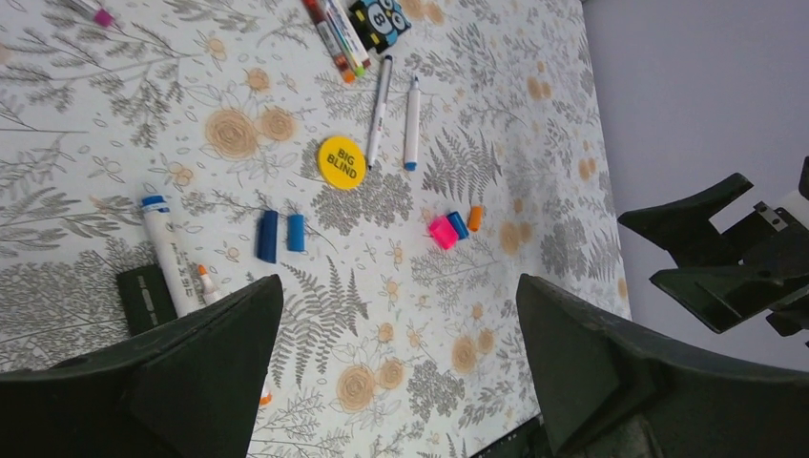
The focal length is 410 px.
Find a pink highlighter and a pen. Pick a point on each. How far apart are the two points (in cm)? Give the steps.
Pink highlighter: at (442, 231), depth ≈ 44.6 cm
Pen: at (375, 138), depth ≈ 40.7 cm
Difference in the image plane ≈ 11.5 cm
Depth difference = 44.6 − 40.7 = 3.9 cm
Straight-line distance = √(difference in the image plane² + depth difference²) = √(11.5² + 3.9²) = 12.1 cm
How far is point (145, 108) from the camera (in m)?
0.28
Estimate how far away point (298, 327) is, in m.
0.34
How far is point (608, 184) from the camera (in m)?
0.79
